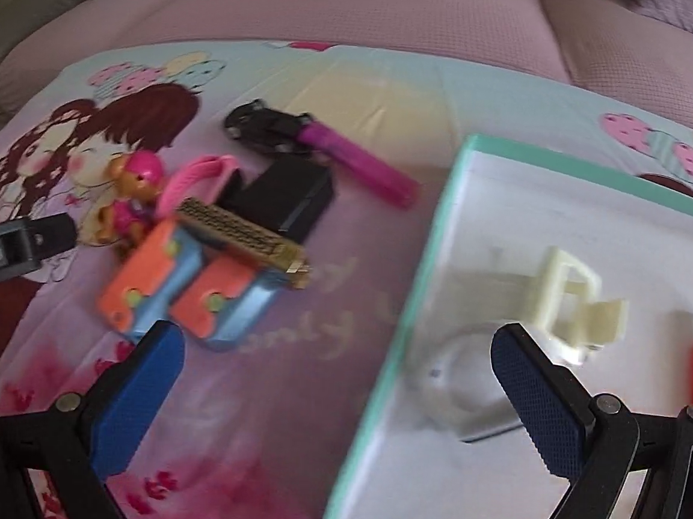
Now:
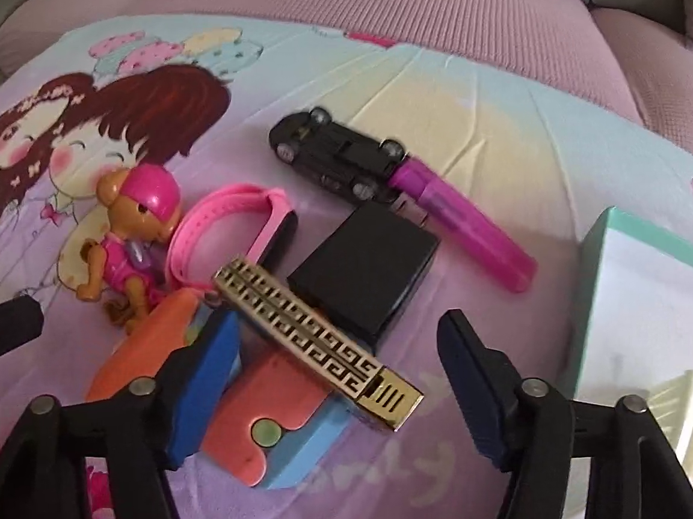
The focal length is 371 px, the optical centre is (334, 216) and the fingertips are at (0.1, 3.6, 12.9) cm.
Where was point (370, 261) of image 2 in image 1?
[281, 187]
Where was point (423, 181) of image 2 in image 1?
[321, 135]
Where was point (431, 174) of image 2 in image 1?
[327, 130]
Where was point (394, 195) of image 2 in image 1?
[306, 149]
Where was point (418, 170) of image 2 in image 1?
[318, 129]
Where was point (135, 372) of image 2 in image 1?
[133, 281]
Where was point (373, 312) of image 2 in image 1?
[280, 215]
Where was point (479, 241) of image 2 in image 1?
[365, 172]
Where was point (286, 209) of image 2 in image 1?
[233, 168]
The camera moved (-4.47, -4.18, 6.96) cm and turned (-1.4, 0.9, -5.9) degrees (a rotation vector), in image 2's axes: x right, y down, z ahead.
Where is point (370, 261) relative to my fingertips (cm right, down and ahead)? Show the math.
In image 1: (281, 187)
Lens distortion: small
Corrected for the turn = (281, 187) rotated by (1.4, -0.9, 5.9) degrees = (279, 172)
Parallax in x = 279 - 370 = -91 px
Pixels from centre = 279 - 334 = -55 px
Depth = (focal length × move right - pixels from centre × move ahead) / parallax = (371 × (-4.47) - (-55) × 6.96) / (-91) = (-1658.37 - (-382.8)) / (-91) = -1275.57 / (-91) = 14.0 cm
Right of the camera = (x - centre x) × depth / focal length = (370 - 334) × 14.0 / 371 = 1.4 cm
Down from the camera = (y - centre y) × depth / focal length = (261 - 216) × 14.0 / 371 = 1.7 cm
From the fingertips = (right, down, depth) - fingertips = (1.4, 1.7, 14.0) - (0.1, 3.6, 12.9) = (1.3, -1.9, 1.1) cm
Between the fingers? no
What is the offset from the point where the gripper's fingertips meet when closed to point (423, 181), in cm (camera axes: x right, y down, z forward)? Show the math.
In image 1: (321, 135)
Lens distortion: small
Corrected for the turn = (321, 135) rotated by (1.4, -0.9, 5.9) degrees = (324, 124)
Parallax in x = 324 - 423 = -99 px
Pixels from centre = 324 - 334 = -10 px
Depth = (focal length × move right - pixels from centre × move ahead) / parallax = (371 × (-4.47) - (-10) × 6.96) / (-99) = (-1658.37 - (-69.6)) / (-99) = -1588.77 / (-99) = 16.0 cm
Right of the camera = (x - centre x) × depth / focal length = (423 - 334) × 16.0 / 371 = 3.8 cm
Down from the camera = (y - centre y) × depth / focal length = (181 - 216) × 16.0 / 371 = -1.5 cm
From the fingertips = (right, down, depth) - fingertips = (3.8, -1.5, 16.0) - (0.1, 3.6, 12.9) = (3.7, -5.1, 3.1) cm
Between the fingers? no
